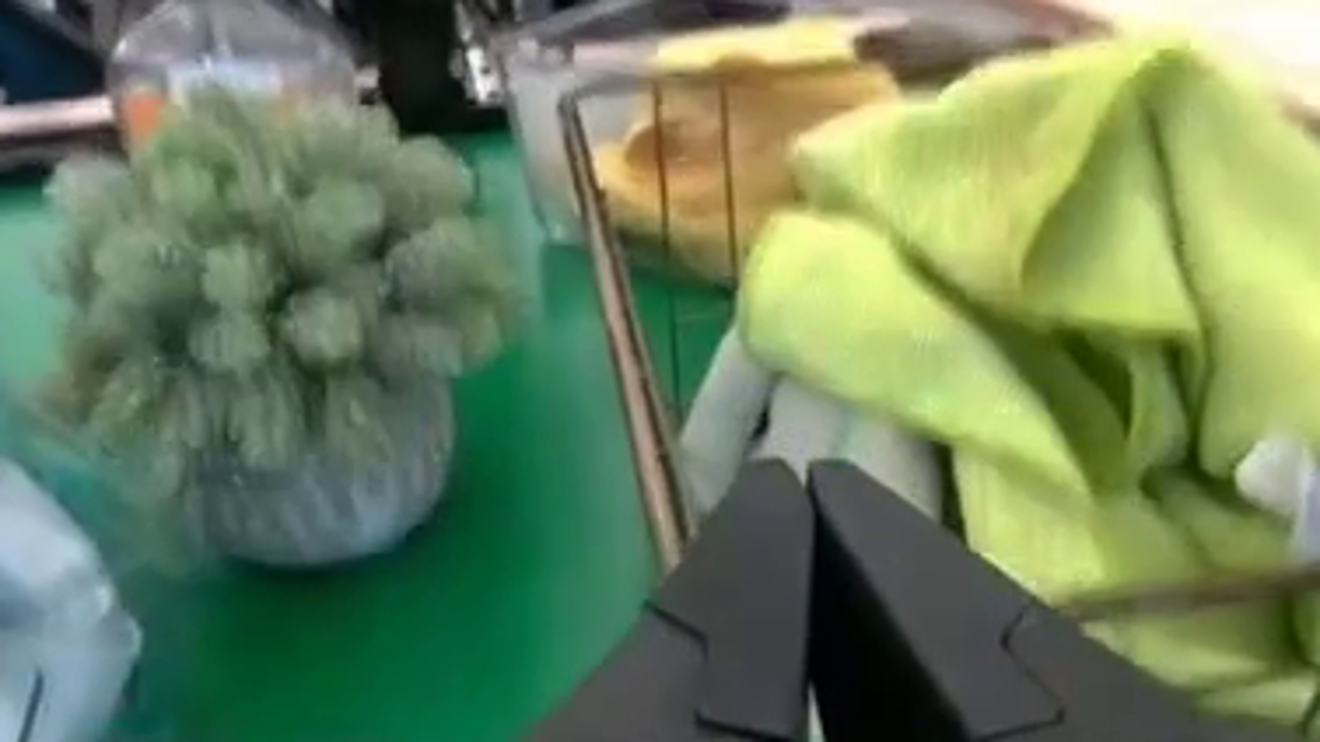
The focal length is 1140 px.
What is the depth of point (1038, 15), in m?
0.932
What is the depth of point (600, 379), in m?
0.462
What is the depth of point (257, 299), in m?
0.304
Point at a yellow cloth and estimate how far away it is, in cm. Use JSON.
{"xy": [1087, 271], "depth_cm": 25.2}
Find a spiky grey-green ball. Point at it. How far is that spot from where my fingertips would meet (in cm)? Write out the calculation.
Where the fingertips would meet: at (795, 542), depth ≈ 10.9 cm
Spiky grey-green ball: at (278, 260), depth ≈ 31.5 cm
Ahead = object depth − fingertip depth = 31.5 − 10.9 = 20.6 cm
Right of the fingertips ≈ -12.3 cm
Down from the fingertips ≈ -4.3 cm
Straight-line distance = √(ahead² + right² + down²) = √(20.6² + (-12.3)² + (-4.3)²) = 24.4 cm
